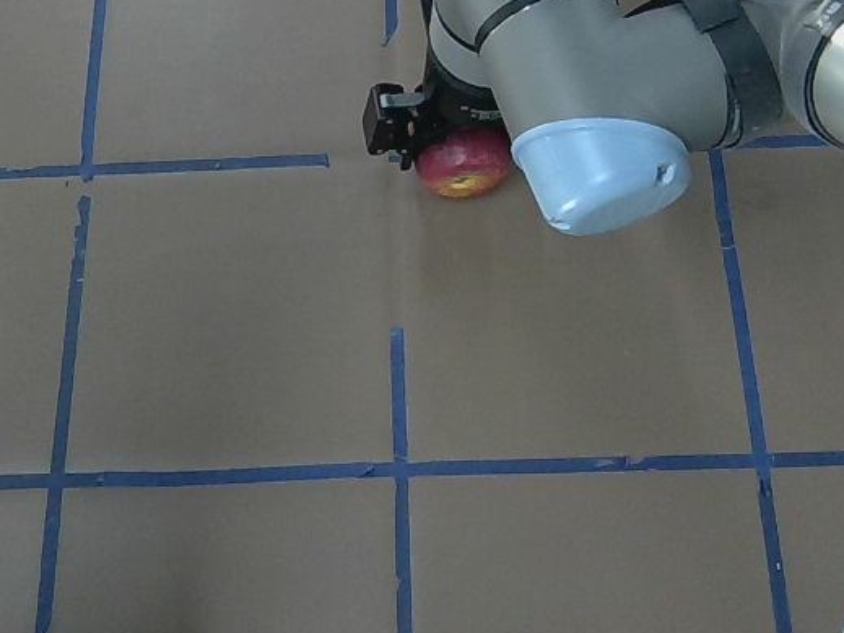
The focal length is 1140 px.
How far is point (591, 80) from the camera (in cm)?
53.8
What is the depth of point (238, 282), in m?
0.85
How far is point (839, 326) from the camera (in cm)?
80.9
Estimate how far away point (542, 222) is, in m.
0.86
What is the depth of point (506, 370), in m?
0.81
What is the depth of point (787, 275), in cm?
83.0
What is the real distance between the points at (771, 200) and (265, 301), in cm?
38.7
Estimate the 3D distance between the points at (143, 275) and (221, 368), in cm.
9.7
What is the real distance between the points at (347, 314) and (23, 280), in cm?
24.9
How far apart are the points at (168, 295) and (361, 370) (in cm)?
15.6
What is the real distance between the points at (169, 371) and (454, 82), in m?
0.31
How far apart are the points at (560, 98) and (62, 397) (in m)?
0.47
